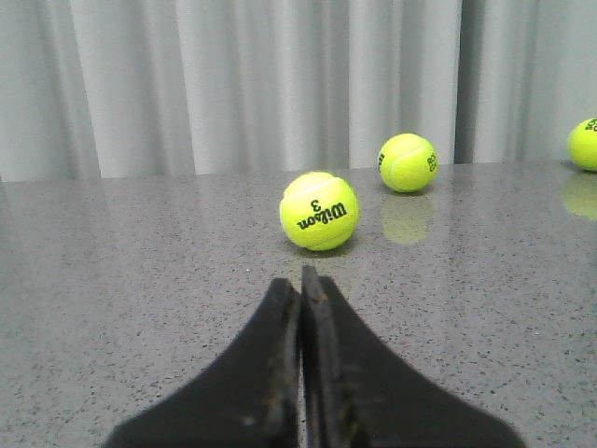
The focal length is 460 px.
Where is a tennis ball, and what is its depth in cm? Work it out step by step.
Pixel: (318, 204)
Endpoints: (280, 211), (358, 211)
Size in pixels = 358 − 280 = 78 px
Physical size ≈ 6.6 cm
Depth = focal length × physical size / size in pixels = 460 × 6.6 / 78 = 38.9 cm
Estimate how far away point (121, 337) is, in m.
0.295
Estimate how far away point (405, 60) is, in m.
0.643
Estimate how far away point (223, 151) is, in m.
0.681
